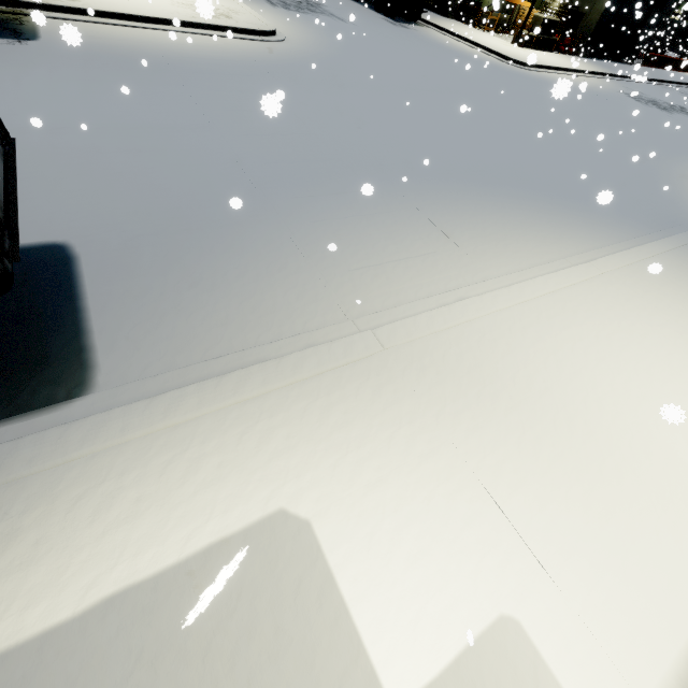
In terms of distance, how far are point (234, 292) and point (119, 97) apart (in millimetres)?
7095

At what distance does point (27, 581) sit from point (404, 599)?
2630mm

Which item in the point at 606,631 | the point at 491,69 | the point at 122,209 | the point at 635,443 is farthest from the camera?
the point at 491,69

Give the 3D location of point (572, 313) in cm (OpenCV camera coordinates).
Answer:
(358, -48, 540)

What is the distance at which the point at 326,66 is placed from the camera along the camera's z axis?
13.1 metres

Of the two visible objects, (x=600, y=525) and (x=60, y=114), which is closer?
(x=600, y=525)

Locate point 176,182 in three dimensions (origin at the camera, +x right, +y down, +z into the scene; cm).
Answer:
(-300, -291, 618)

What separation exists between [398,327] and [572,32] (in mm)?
39594

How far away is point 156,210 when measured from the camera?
556 cm

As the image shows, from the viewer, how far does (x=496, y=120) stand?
12594 millimetres

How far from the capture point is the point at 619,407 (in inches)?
169

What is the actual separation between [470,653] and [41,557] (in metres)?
3.12

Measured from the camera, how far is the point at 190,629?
7.55ft

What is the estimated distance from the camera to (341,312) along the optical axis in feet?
15.9

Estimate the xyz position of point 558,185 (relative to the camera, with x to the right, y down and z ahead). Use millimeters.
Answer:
(5971, -4415, 9578)

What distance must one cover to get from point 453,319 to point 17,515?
4737mm

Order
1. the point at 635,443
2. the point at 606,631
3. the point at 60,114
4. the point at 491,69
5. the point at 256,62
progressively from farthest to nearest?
1. the point at 491,69
2. the point at 256,62
3. the point at 60,114
4. the point at 635,443
5. the point at 606,631

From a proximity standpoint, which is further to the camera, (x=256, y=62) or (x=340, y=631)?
(x=256, y=62)

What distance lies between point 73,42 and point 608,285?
7821 millimetres

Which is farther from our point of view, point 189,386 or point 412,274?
point 412,274

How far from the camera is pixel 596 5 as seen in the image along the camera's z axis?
26531 mm

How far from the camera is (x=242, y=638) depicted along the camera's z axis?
232 centimetres

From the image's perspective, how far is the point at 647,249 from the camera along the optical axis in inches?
287
